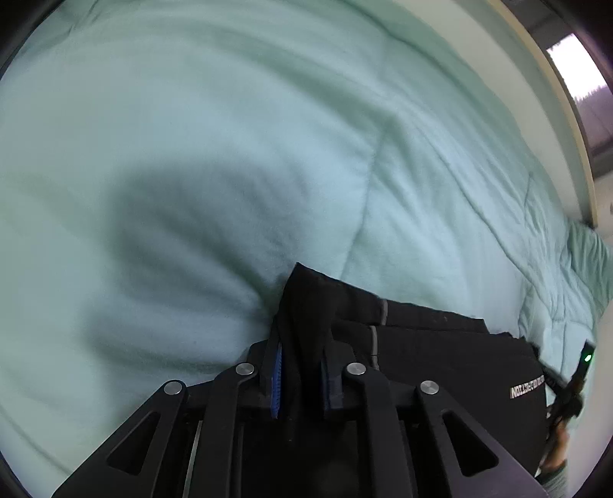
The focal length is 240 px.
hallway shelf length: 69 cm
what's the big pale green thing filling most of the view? It looks like a quilt or similar bed covering.
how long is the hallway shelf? The hallway shelf is 69 cm long.
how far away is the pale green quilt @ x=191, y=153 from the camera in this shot Approximately 0.097 m
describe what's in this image A black gripper is at a black piece of fabric lying on a pale green quilt, with another similar-looking black device partly visible at the right edge.
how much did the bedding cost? can't tell from the photo
